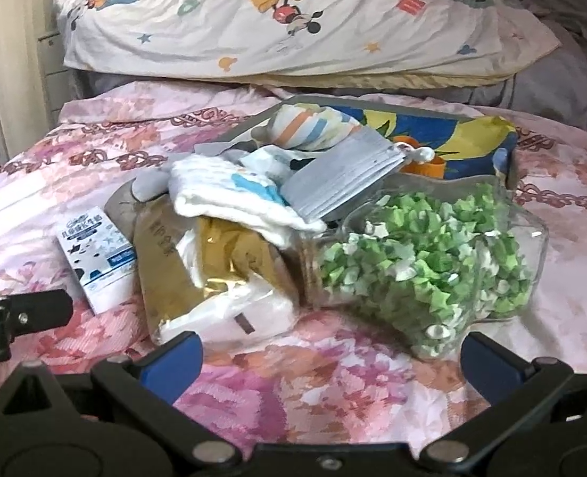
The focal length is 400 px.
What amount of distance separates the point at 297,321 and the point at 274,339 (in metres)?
0.019

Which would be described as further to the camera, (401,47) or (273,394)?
(401,47)

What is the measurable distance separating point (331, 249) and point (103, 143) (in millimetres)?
491

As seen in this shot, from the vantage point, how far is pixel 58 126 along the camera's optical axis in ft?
2.281

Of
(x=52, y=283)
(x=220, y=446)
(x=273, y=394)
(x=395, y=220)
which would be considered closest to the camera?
(x=220, y=446)

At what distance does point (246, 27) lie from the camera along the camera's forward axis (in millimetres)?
641

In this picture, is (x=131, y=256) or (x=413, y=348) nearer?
(x=413, y=348)

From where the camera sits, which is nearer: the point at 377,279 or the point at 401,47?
the point at 377,279

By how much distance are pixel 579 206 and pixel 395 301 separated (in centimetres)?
30.3

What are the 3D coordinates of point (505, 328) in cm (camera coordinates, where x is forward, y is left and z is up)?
(25.3, -15.3, -6.6)

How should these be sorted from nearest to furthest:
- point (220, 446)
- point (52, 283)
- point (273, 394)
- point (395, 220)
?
point (220, 446)
point (273, 394)
point (395, 220)
point (52, 283)

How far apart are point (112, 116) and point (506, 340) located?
724 millimetres

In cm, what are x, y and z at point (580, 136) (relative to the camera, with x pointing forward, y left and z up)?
(51.8, -47.1, 17.6)

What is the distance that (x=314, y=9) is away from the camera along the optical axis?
2.022ft

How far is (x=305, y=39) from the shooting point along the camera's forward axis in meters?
0.625

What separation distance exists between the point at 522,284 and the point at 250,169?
257 millimetres

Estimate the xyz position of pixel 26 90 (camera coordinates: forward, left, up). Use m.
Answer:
(1.043, 0.909, 0.494)

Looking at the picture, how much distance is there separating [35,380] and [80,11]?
88.1 centimetres

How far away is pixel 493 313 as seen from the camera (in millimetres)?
252

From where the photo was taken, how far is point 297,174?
302 millimetres

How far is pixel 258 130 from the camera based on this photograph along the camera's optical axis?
0.473 metres

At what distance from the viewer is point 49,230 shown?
1.245ft

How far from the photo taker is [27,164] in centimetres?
54.2
